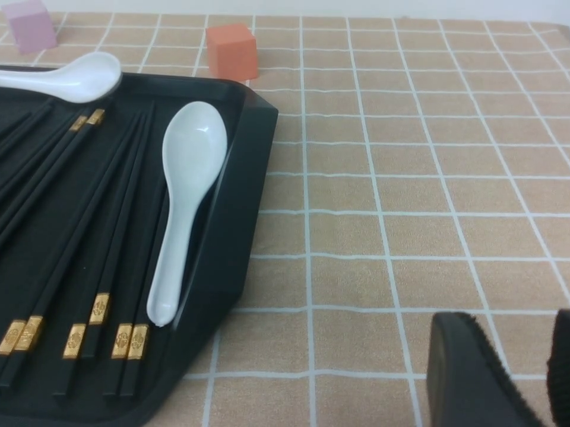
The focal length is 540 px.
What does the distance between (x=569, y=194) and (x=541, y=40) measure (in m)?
0.265

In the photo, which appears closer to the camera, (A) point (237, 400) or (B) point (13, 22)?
(A) point (237, 400)

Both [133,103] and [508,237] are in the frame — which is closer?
[508,237]

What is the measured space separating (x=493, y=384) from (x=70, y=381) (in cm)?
21.2

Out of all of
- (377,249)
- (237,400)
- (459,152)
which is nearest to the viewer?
(237,400)

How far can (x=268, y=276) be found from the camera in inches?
12.15

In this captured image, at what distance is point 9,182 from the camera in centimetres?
35.0

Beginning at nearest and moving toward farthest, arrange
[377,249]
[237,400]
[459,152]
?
1. [237,400]
2. [377,249]
3. [459,152]

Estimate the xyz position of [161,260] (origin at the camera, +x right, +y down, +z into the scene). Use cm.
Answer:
(-6.7, 2.5, 29.3)

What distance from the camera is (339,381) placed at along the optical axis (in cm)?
25.9

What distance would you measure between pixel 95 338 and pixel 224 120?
20.8cm

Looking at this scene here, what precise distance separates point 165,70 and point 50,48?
0.123 m

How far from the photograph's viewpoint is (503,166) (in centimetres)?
39.9

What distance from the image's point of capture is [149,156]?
14.94 inches

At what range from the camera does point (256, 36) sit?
55.9cm

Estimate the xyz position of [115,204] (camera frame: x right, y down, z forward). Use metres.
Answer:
(-0.106, -0.005, 0.338)

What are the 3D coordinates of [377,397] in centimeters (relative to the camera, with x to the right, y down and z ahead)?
(4.4, 8.7, 25.3)

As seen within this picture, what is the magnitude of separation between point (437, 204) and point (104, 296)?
22.0cm

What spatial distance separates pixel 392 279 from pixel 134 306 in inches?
5.68

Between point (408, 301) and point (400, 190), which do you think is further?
point (400, 190)

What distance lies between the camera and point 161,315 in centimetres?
27.0

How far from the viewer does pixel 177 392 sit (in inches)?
9.87

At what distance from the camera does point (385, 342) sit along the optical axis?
27.7cm
